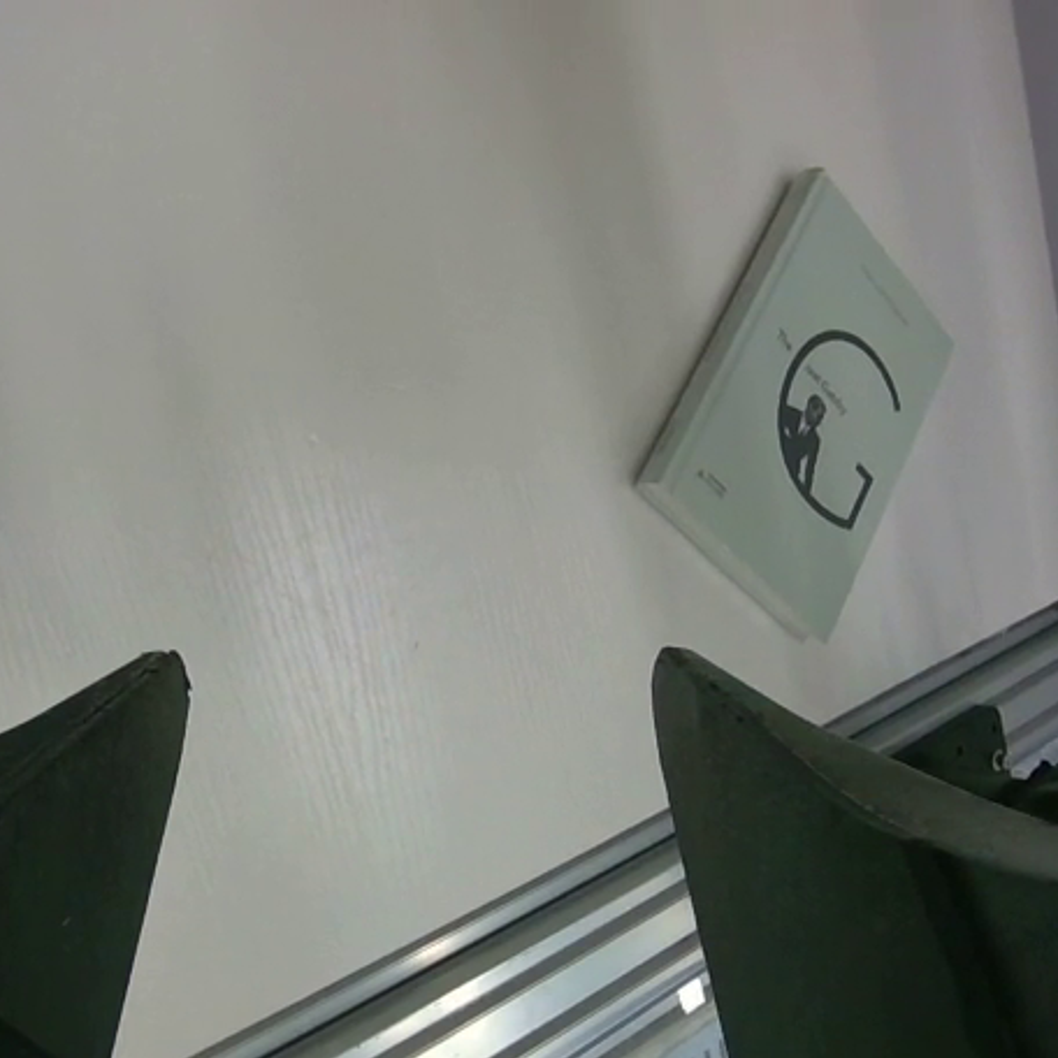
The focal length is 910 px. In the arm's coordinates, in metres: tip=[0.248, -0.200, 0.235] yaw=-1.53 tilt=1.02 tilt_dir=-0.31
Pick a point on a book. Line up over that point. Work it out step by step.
Book: pixel (778, 458)
Going straight down, the gripper lands at: (142, 642)
Gap right in the image ≈ 0.327 m
Gap up in the image ≈ 0.092 m
Image right, in the arm's axes = (cos(yaw), sin(yaw)) = (cos(-1.53), sin(-1.53)) = (0.041, -0.999)
Image up, in the arm's axes = (-sin(yaw), cos(yaw)) = (0.999, 0.041)
Move = gap right × image right + gap up × image up = 0.327 × (0.041, -0.999) + 0.092 × (0.999, 0.041) = (0.105, -0.323) m
Goal = tip + move = (0.248, -0.200) + (0.105, -0.323) = (0.353, -0.523) m
Distance to move = √(0.105² + (-0.323)²) = 0.340 m
Lined up before moving (within 0.02 m)? 0.340 ≥ 0.02, so no
